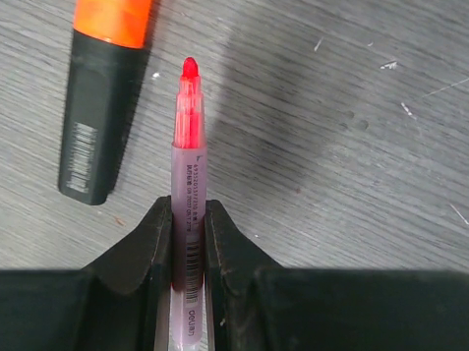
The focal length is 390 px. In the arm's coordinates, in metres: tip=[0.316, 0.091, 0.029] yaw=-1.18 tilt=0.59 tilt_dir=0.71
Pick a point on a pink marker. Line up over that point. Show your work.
Pink marker: at (190, 137)
Going straight down, the gripper lands at: (199, 186)
Offset right in the image ≈ 0.006 m (as if seen from straight overhead; perspective puts the point's pixel left of the landing spot)
Offset up in the image ≈ 0.033 m
Image right, in the arm's axes = (cos(yaw), sin(yaw)) = (cos(-1.18), sin(-1.18)) = (0.381, -0.925)
Image up, in the arm's axes = (-sin(yaw), cos(yaw)) = (0.925, 0.381)
Move = offset right × image right + offset up × image up = 0.006 × (0.381, -0.925) + 0.033 × (0.925, 0.381) = (0.033, 0.007) m
New position = tip + move = (0.316, 0.091) + (0.033, 0.007) = (0.349, 0.098) m
Length of the move = √(0.033² + 0.007²) = 0.034 m
Already lined up (within 0.02 m)? 0.034 ≥ 0.02, so no
